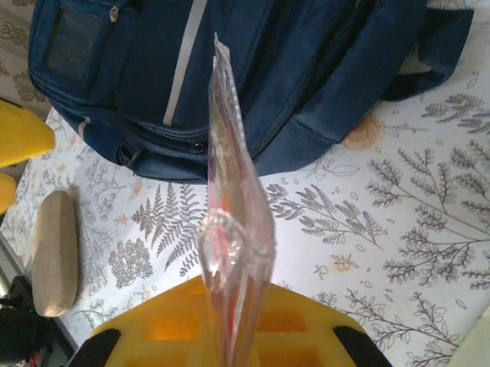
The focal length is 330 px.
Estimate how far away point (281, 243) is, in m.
0.262
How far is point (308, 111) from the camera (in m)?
0.215
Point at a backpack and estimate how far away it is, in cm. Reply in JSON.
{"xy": [319, 35], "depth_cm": 20.7}
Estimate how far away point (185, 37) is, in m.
0.262
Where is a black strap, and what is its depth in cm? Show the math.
Pixel: (445, 29)
Edges: (418, 49), (454, 68)
Span in the image = √((454 - 418)² + (68 - 49)²) = 41 px
True span ≈ 2.5 cm
Distance from the camera = focal length × true span / span in the image = 330 × 2.5 / 41 = 20.1 cm
